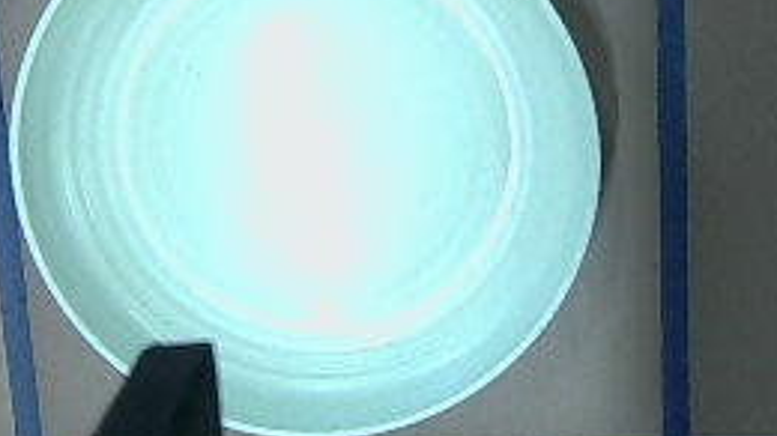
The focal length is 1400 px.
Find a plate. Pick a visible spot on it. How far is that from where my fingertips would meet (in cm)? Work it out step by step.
Where the fingertips would meet: at (636, 381), depth ≈ 15.9 cm
Plate: at (303, 150), depth ≈ 48.4 cm
Forward = object depth − fingertip depth = 48.4 − 15.9 = 32.5 cm
Right of the fingertips ≈ -9.2 cm
Down from the fingertips ≈ -0.1 cm
Total distance = √(forward² + right² + down²) = √(32.5² + (-9.2)² + (-0.1)²) = 33.8 cm
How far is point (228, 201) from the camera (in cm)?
48.8
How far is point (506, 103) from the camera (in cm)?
47.6
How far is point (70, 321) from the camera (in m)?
0.506
